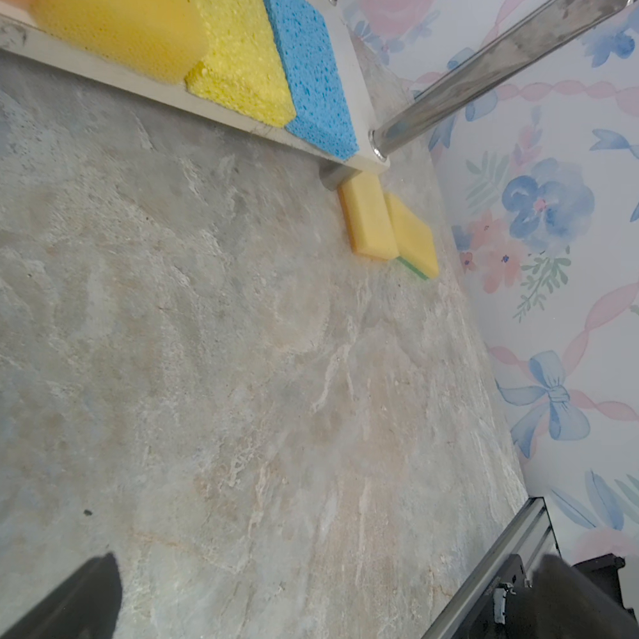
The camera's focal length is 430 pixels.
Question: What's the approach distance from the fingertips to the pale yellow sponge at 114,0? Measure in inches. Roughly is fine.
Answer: 6

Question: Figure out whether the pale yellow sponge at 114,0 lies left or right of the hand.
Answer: left

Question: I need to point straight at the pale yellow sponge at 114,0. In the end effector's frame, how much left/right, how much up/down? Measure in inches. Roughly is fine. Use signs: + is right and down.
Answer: (-3, -5)

